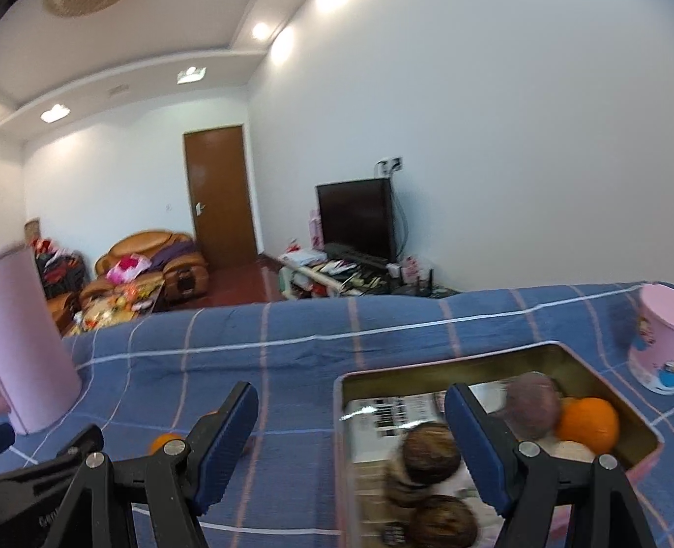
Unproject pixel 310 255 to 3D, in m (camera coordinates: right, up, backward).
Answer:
(-0.193, 0.135, -2.195)

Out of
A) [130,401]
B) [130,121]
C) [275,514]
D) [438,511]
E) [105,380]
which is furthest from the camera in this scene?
[130,121]

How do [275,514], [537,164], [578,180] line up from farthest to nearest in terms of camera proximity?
[537,164]
[578,180]
[275,514]

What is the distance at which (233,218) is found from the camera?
4092 mm

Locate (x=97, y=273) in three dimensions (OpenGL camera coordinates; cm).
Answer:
(-297.3, 9.8, -288.7)

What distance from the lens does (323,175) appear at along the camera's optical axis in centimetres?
229.7

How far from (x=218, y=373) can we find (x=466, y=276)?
4.107 feet

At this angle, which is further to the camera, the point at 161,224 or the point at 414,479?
the point at 161,224

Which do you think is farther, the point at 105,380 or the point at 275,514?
the point at 105,380

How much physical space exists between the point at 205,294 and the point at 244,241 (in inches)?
52.24

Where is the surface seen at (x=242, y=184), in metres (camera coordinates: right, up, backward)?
(-1.352, 1.300, -4.077)

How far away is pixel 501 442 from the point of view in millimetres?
66

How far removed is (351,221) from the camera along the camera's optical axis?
178.8 cm

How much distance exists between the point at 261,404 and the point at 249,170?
4.34m

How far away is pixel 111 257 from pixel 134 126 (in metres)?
1.83

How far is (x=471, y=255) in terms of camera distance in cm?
124.9

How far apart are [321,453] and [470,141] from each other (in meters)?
1.30

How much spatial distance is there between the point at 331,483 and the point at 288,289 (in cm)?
231.5

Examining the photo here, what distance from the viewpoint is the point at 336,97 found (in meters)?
1.91

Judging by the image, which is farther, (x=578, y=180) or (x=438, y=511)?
(x=578, y=180)

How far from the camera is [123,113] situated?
2.98m

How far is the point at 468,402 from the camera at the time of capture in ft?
0.29

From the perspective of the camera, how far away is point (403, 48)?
4.134ft
